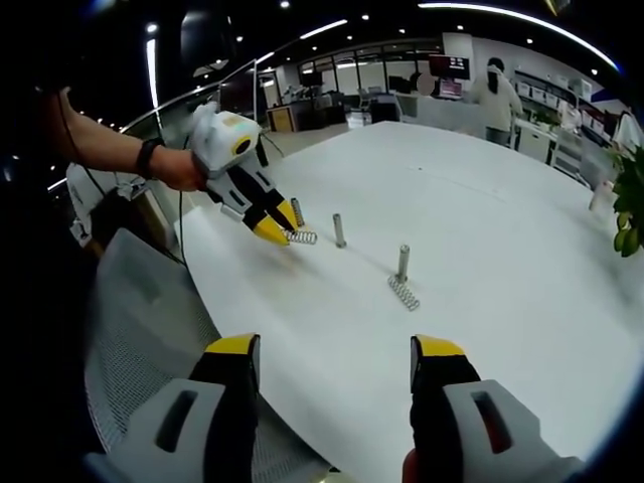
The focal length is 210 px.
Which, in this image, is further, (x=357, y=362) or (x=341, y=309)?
(x=341, y=309)

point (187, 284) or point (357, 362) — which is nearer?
point (357, 362)

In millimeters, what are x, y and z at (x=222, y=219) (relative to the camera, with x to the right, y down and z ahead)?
(-265, -64, 479)

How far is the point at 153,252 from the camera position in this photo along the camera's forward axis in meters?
0.303

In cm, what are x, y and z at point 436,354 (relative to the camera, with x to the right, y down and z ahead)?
(4.7, 4.9, 7.8)

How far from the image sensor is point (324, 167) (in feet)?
1.990

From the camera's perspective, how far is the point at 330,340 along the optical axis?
0.750 ft

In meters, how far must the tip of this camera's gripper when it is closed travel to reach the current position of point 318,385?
0.108

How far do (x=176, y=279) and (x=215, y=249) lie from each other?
4.19 inches

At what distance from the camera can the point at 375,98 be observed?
13.767 feet

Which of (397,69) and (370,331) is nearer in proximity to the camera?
(370,331)

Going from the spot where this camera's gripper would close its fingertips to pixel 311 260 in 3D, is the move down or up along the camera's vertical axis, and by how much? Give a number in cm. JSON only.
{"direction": "up", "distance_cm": 4.0}

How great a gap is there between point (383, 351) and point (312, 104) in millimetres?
5377

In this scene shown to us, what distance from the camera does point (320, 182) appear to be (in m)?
0.528

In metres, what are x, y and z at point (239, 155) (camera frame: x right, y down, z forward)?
(-0.107, -0.108, 0.222)

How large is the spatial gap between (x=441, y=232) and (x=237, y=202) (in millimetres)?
313

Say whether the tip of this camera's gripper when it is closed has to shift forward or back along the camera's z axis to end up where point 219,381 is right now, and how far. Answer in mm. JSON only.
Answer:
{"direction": "back", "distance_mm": 65}

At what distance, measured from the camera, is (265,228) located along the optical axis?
250 millimetres

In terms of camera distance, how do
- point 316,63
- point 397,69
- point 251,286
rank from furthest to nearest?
point 316,63
point 397,69
point 251,286

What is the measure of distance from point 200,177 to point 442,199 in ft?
1.434

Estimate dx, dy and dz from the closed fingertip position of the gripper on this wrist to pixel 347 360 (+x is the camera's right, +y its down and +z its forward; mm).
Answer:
(15, 62, 81)

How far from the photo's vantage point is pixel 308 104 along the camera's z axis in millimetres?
4260

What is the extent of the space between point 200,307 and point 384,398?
12.59 inches

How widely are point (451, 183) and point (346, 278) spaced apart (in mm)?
369

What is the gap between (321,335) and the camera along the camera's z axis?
0.235 metres

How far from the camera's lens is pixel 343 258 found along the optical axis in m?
0.322

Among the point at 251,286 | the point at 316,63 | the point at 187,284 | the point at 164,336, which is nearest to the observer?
the point at 164,336
